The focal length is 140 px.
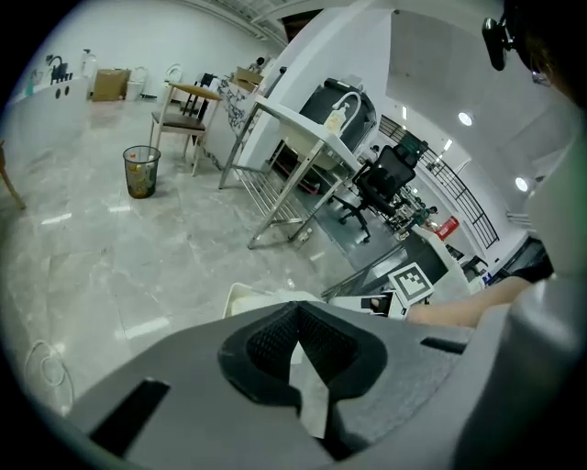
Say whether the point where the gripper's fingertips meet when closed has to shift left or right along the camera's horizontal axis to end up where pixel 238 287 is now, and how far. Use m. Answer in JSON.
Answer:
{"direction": "left", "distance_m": 0.262}

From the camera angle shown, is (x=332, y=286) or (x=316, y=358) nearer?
(x=316, y=358)

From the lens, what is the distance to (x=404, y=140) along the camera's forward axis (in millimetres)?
4354

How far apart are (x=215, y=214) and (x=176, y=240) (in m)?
0.34

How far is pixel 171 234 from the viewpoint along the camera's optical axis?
62.5 centimetres

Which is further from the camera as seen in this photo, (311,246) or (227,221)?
(311,246)

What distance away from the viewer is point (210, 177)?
44.65 inches

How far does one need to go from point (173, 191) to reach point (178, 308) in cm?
81.1

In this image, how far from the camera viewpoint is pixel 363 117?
0.93 metres

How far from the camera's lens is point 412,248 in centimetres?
43.9

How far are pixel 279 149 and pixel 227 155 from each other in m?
0.54

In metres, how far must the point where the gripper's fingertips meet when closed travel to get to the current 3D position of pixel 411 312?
0.20

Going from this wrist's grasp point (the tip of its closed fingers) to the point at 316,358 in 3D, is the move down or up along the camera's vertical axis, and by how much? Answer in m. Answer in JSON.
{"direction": "down", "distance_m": 0.033}

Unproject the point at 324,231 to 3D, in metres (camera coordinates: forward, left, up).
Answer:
(1.038, -0.222, 0.004)

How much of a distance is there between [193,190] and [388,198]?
79.99 inches

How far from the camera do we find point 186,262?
1.958ft

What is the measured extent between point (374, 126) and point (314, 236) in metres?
1.35

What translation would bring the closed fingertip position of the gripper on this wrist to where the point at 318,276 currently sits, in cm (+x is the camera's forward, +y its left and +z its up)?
(99.7, -18.8, -31.5)

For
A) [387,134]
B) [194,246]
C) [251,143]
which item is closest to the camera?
[194,246]

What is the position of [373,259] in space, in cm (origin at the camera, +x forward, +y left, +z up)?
(126.0, -78.4, -27.0)

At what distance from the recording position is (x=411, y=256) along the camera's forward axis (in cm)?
38.7

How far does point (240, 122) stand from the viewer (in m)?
1.01

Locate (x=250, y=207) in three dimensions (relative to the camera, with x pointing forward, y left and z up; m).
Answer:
(1.189, 0.391, 0.217)

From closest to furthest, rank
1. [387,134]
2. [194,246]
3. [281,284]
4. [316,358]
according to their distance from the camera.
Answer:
[316,358] → [194,246] → [281,284] → [387,134]

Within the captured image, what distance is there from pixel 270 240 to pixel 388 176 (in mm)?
1562

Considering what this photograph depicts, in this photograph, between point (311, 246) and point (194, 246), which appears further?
point (311, 246)

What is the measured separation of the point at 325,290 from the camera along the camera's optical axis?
104.3 cm
